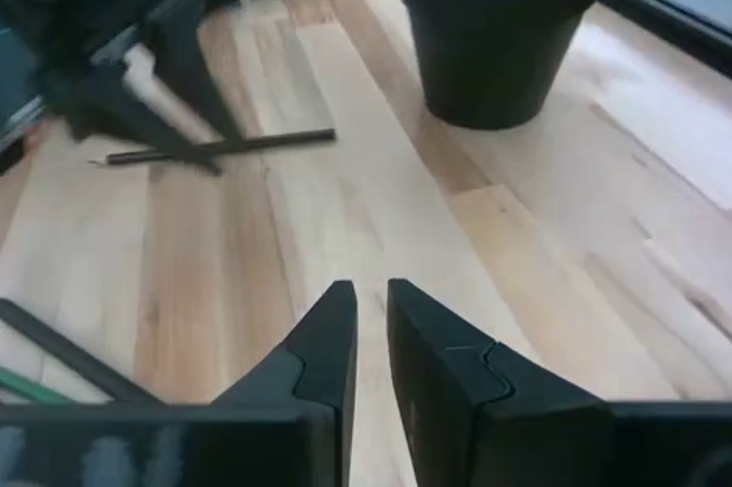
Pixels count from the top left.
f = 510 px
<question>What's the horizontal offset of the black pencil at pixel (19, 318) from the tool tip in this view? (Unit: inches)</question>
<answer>6.4 inches to the left</answer>
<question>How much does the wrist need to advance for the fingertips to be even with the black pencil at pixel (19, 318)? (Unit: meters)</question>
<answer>approx. 0.121 meters</answer>
